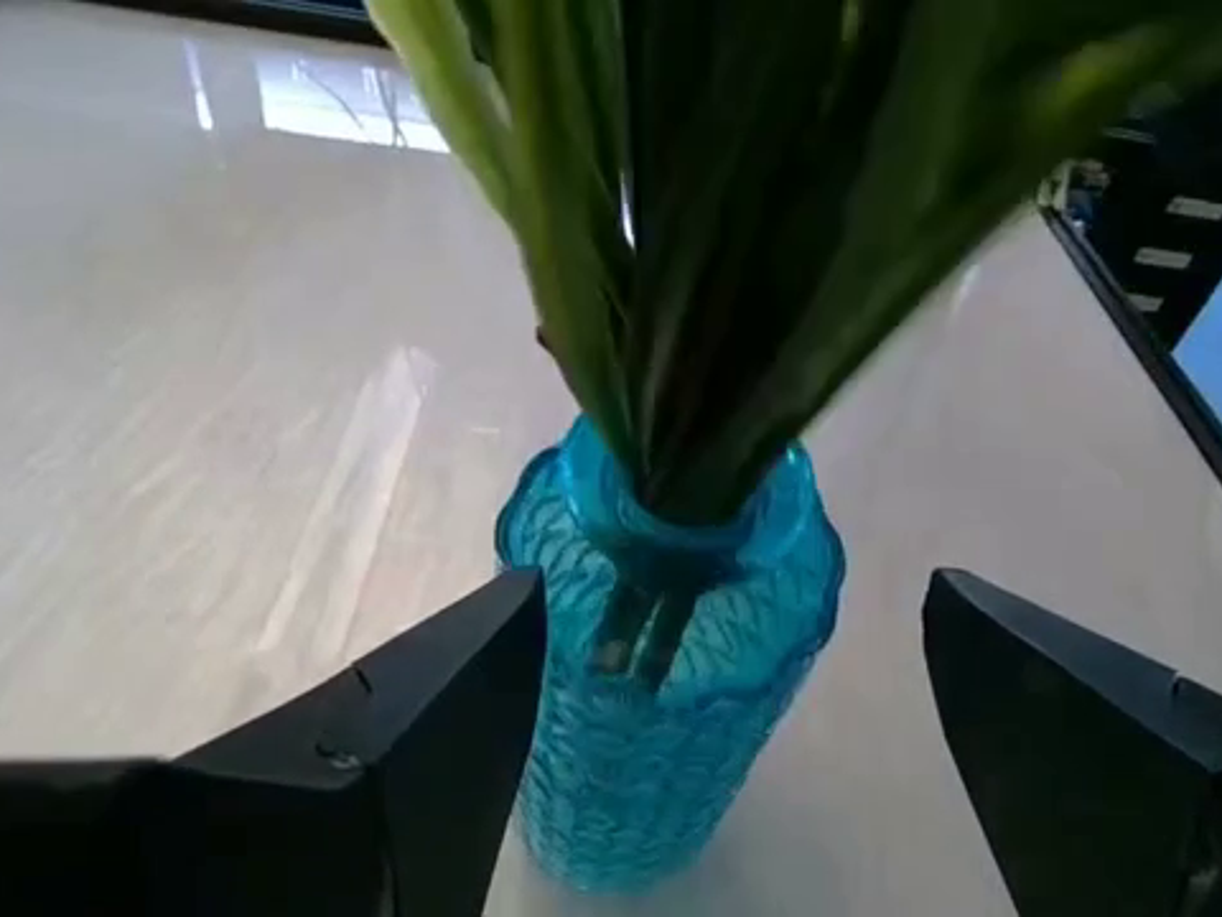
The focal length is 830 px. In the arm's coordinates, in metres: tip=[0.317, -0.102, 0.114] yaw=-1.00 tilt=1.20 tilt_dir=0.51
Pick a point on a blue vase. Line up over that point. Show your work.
Blue vase: pixel (660, 668)
Spot straight below the gripper: (737, 611)
Error right in the image ≈ -0.009 m
Error up in the image ≈ -0.001 m
Image right, in the arm's axes = (cos(yaw), sin(yaw)) = (cos(-1.00), sin(-1.00)) = (0.540, -0.841)
Image up, in the arm's axes = (-sin(yaw), cos(yaw)) = (0.841, 0.540)
Move = error right · image right + error up · image up = -0.009 · (0.540, -0.841) + (-0.001) · (0.841, 0.540) = (-0.006, 0.007) m
Target = tip + move = (0.317, -0.102) + (-0.006, 0.007) = (0.311, -0.095) m
Distance to move = √((-0.006)² + 0.007²) = 0.009 m
Lined up before the move (within 0.02 m)? 0.009 < 0.02, so yes
